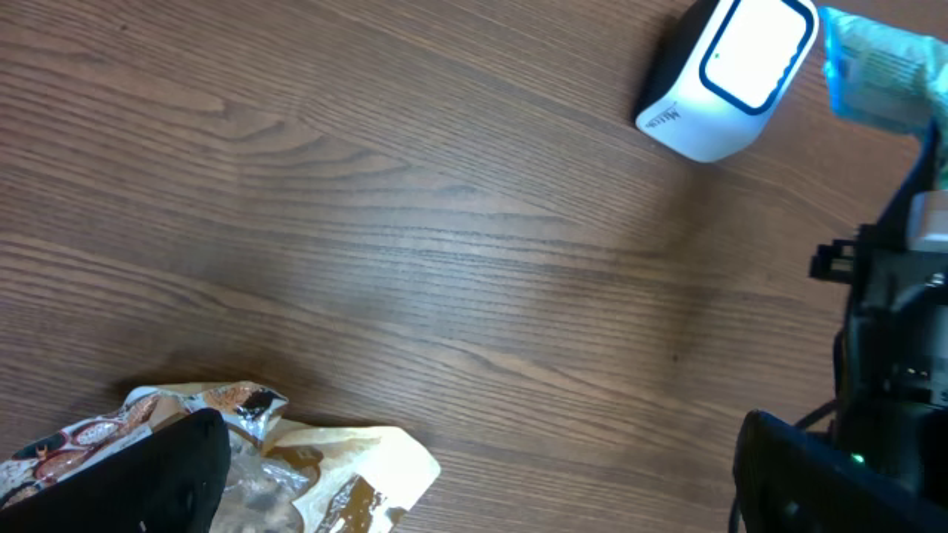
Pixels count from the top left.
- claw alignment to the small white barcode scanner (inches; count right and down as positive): 7.7, -2.4
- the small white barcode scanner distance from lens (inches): 14.3
